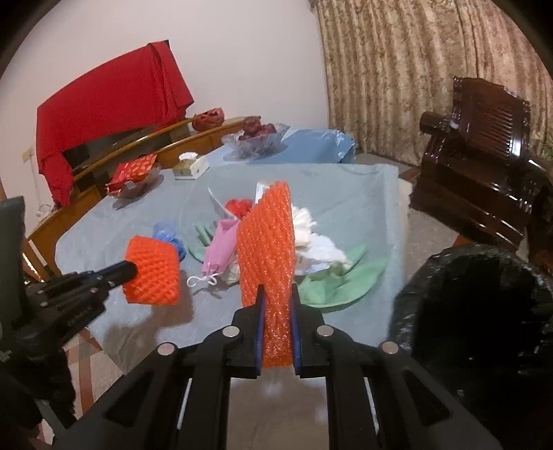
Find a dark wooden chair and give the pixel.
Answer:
(484, 166)

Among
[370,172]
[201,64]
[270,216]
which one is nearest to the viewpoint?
[270,216]

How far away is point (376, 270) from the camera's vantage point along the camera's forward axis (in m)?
0.230

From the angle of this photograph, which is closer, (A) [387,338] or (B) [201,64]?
(A) [387,338]

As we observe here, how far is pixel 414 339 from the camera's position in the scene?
0.149 metres

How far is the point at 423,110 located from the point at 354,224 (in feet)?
6.396

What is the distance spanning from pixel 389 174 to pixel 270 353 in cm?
44.4

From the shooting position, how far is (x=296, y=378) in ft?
0.561

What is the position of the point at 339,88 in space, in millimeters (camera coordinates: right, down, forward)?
(732, -1713, 1960)

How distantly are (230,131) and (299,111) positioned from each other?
107.0 cm

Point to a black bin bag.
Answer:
[484, 312]

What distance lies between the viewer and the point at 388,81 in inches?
57.18

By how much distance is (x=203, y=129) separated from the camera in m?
1.357

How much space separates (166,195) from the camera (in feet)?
2.027

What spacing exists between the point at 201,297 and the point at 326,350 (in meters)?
0.241

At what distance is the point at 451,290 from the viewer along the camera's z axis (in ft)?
0.715

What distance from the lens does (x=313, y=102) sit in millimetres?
2095

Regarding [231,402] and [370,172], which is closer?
[231,402]

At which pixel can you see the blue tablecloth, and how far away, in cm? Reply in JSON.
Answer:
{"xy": [363, 194], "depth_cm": 40.1}

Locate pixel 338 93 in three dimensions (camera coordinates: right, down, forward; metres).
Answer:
(0.721, -1.671, 2.027)
